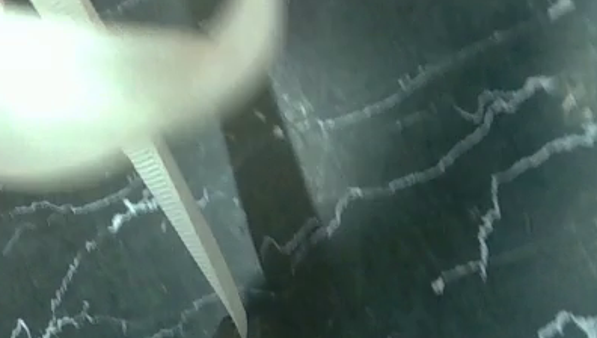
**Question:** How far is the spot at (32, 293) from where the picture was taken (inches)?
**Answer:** 6.6 in.

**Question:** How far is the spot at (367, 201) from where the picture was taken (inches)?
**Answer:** 5.6 in.

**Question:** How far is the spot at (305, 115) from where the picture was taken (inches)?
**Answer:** 5.6 in.

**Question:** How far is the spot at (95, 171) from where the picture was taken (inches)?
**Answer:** 6.1 in.

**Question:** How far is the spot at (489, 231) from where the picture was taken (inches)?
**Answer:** 5.4 in.

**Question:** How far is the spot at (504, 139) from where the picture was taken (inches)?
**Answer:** 5.2 in.

